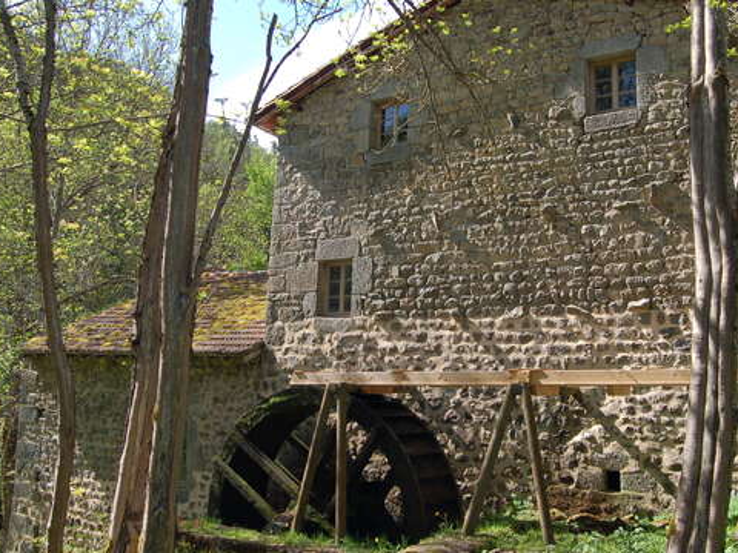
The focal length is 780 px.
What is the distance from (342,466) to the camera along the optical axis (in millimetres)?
7556

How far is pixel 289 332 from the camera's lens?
990 cm

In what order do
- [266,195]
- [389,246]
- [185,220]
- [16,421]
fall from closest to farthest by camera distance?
[185,220] < [389,246] < [16,421] < [266,195]

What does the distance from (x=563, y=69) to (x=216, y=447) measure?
623 centimetres

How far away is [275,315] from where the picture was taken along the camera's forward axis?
33.0ft

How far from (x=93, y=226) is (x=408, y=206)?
10.1 metres

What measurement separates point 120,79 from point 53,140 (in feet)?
11.4

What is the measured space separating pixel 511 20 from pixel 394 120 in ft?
6.11

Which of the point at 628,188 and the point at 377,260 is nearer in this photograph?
the point at 628,188

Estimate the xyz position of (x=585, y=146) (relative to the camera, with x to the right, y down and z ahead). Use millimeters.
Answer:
(2244, -1350, 8030)

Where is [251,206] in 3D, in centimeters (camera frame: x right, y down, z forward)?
(-346, -206, 2313)

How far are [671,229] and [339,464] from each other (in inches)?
155

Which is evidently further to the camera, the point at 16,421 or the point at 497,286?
the point at 16,421

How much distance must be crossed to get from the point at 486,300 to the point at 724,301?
15.9 feet

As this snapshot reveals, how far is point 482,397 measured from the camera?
27.4 ft

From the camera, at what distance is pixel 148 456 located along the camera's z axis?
16.6ft

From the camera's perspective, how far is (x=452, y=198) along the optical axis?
8.90 metres

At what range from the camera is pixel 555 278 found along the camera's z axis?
26.4 feet

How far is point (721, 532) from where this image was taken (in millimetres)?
3487

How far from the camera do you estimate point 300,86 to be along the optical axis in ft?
33.2

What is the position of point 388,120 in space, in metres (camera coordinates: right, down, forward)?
(0.24, -1.95, 9.74)

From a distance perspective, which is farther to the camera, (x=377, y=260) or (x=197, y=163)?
(x=377, y=260)

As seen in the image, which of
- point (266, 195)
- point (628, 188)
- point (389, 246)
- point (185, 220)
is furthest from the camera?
point (266, 195)
